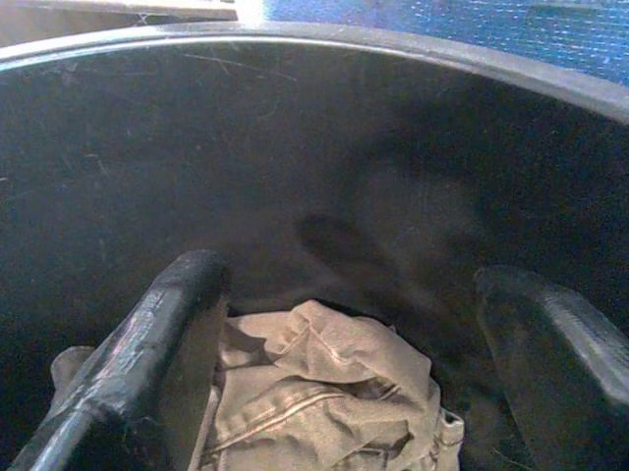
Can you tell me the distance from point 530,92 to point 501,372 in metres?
0.070

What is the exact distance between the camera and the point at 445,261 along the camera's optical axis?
164 mm

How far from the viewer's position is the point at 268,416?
197 millimetres

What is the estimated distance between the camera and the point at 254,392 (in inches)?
8.12

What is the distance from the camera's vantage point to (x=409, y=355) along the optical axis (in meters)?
0.207

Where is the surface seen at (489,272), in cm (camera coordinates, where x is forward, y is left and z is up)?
(9.5, -4.1, -0.9)

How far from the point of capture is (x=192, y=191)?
17.1cm

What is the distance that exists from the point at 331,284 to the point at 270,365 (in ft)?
0.177

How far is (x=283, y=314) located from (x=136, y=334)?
0.167 m

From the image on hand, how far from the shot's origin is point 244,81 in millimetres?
131

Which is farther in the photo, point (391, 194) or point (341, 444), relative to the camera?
point (341, 444)

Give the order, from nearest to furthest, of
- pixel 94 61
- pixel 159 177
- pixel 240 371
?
pixel 94 61, pixel 159 177, pixel 240 371

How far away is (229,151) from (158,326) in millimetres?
100

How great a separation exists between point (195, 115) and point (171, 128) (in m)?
0.012

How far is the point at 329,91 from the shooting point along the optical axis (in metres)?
0.129

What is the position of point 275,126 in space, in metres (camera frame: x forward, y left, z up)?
(0.143, 0.015, 0.039)

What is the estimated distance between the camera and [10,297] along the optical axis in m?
0.200

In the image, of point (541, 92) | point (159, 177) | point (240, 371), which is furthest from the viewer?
point (240, 371)

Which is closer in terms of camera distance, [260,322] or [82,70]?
[82,70]

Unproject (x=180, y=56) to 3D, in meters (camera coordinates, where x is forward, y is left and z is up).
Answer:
(0.127, 0.044, 0.058)

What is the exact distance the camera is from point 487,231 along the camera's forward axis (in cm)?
14.0

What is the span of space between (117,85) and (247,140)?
0.047 meters
